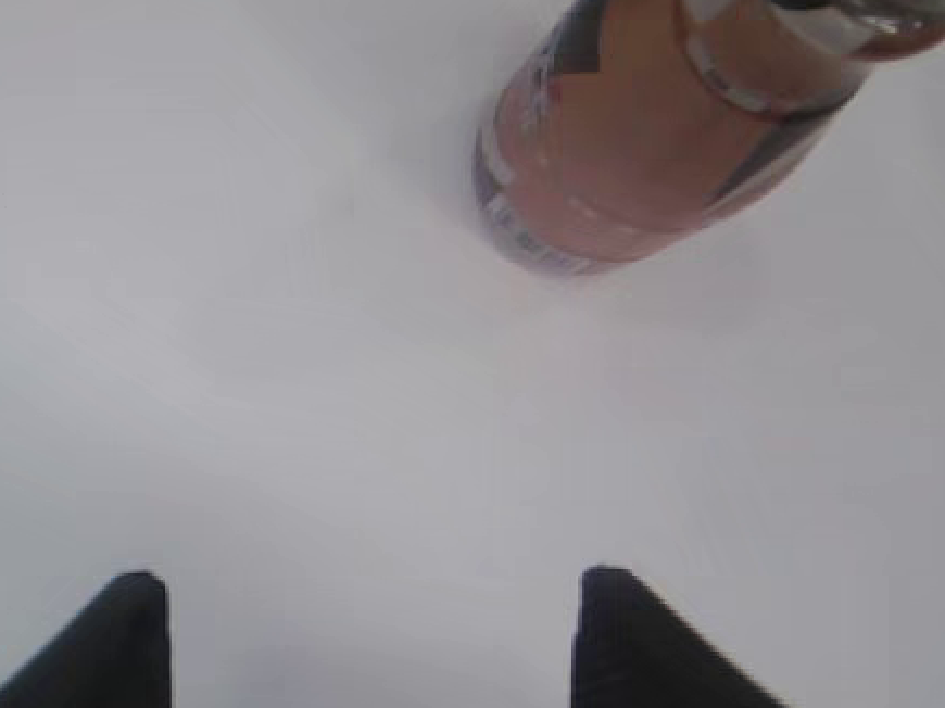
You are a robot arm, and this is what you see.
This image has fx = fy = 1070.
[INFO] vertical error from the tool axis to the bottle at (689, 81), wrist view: Up: 0.05 metres.
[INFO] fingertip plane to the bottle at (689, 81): 0.09 metres.
